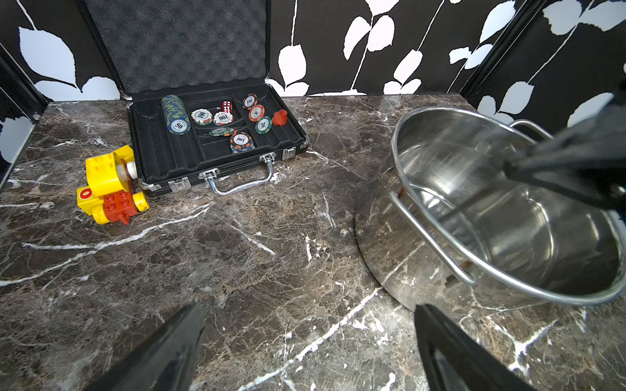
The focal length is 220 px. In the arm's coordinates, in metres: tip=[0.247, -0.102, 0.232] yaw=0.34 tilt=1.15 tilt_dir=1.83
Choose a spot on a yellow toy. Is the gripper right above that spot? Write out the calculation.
Yellow toy: at (109, 182)
Where the gripper would land: (277, 355)
Offset right in the picture ≈ -0.237 m
Offset up in the picture ≈ 0.169 m
Picture right, in the arm's axes = (cos(yaw), sin(yaw)) = (cos(0.34), sin(0.34)) = (0.943, 0.333)
Picture up, in the arm's axes = (-sin(yaw), cos(yaw)) = (-0.333, 0.943)
Move = offset right * picture right + offset up * picture up = -0.237 * (0.943, 0.333) + 0.169 * (-0.333, 0.943) = (-0.280, 0.080) m
Target = tip + move = (0.247, -0.102) + (-0.280, 0.080) = (-0.033, -0.022) m
Distance to move = sqrt((-0.280)^2 + 0.080^2) = 0.291 m
Lined up (within 0.02 m)? 0.291 >= 0.02, so no
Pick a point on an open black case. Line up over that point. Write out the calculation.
Open black case: at (217, 159)
Where the gripper would land: (277, 355)
Offset right in the picture ≈ -0.121 m
Offset up in the picture ≈ 0.245 m
Picture right, in the arm's axes = (cos(yaw), sin(yaw)) = (cos(0.34), sin(0.34)) = (0.943, 0.333)
Picture up, in the arm's axes = (-sin(yaw), cos(yaw)) = (-0.333, 0.943)
Move = offset right * picture right + offset up * picture up = -0.121 * (0.943, 0.333) + 0.245 * (-0.333, 0.943) = (-0.196, 0.191) m
Target = tip + move = (0.247, -0.102) + (-0.196, 0.191) = (0.051, 0.089) m
Distance to move = sqrt((-0.196)^2 + 0.191^2) = 0.274 m
Lined up before the move (within 0.02 m)? 0.274 >= 0.02, so no
